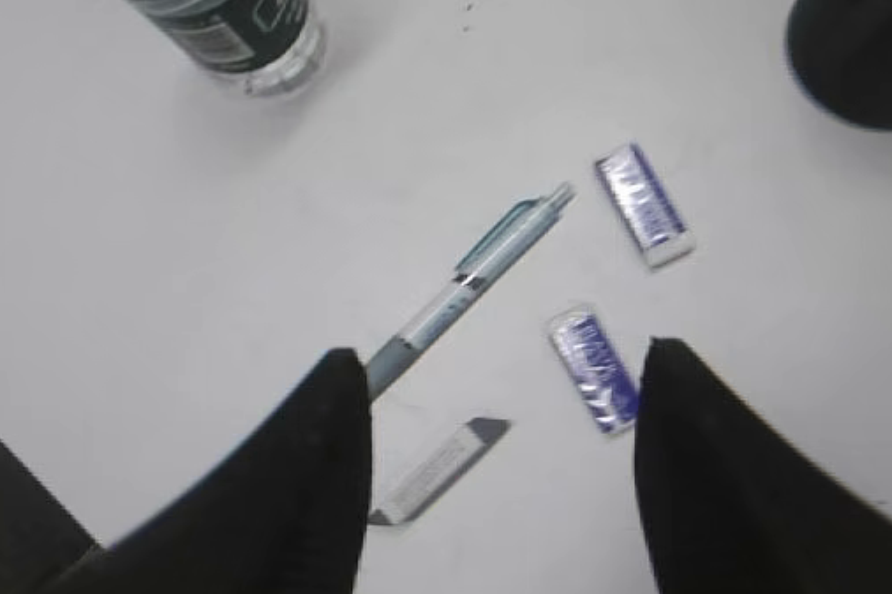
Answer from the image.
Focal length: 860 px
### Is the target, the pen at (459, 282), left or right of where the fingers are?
left

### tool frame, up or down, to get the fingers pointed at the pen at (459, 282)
down

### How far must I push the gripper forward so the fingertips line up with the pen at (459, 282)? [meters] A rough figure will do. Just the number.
0.22

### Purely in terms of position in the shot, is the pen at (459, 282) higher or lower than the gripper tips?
higher

